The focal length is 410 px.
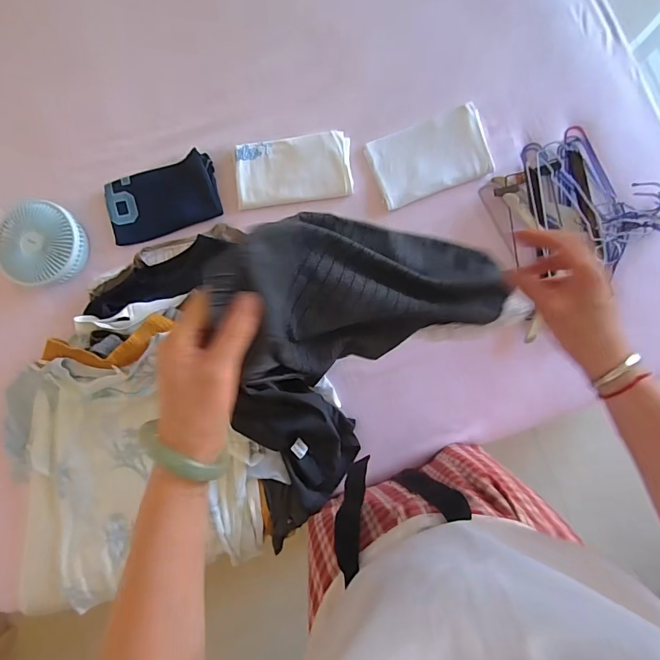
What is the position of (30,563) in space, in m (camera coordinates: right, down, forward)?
(-0.638, 0.496, 0.873)

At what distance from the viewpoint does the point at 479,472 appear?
1.897 feet

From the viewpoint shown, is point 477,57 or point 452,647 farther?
point 477,57

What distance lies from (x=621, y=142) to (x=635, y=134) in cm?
3.6

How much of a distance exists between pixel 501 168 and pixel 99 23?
0.969 metres

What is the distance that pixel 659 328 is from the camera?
36.42 inches

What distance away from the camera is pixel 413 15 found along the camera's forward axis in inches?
34.74

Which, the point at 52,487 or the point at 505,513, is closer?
the point at 505,513

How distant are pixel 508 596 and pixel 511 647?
36mm

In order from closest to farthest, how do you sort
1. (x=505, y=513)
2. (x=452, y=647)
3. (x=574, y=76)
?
1. (x=452, y=647)
2. (x=505, y=513)
3. (x=574, y=76)

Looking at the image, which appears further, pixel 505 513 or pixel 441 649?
pixel 505 513

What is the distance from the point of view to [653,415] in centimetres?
33.0

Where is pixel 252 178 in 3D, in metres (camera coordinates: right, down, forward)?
(-0.168, -0.329, 0.888)

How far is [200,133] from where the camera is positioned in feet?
3.056

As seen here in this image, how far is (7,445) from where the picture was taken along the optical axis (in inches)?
33.76

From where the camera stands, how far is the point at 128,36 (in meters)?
0.940

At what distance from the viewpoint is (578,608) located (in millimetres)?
235

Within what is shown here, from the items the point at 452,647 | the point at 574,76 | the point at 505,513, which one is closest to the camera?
the point at 452,647

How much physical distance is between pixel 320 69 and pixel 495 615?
98.5 centimetres

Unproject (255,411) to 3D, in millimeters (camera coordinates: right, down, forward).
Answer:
(-139, 151, 767)

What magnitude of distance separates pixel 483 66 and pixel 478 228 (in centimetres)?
37.0

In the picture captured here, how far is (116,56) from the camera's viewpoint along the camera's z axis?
94.5cm

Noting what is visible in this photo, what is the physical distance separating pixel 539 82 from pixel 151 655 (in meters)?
1.114
